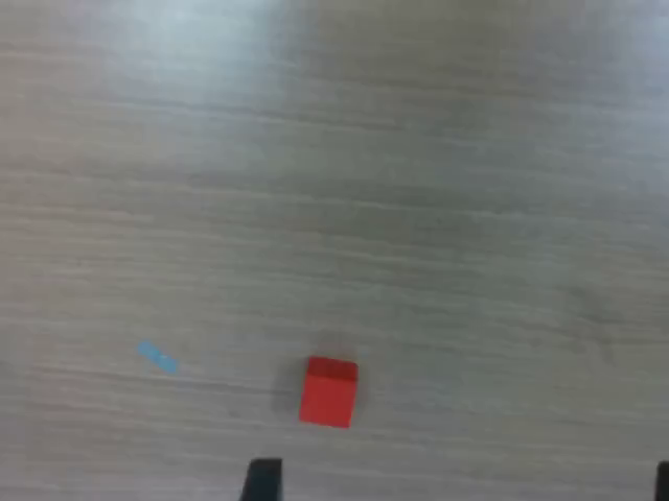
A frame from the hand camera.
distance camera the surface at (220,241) about 32.2 centimetres
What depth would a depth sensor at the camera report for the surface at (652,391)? about 33.3 centimetres
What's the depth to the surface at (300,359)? about 33.3 centimetres
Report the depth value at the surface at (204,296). about 32.8 centimetres
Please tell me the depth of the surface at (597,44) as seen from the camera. about 29.8 centimetres
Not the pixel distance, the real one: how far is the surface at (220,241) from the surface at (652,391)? about 23.5 centimetres
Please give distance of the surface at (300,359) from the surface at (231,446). about 6.2 centimetres
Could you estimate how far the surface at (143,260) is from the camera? about 32.5 centimetres
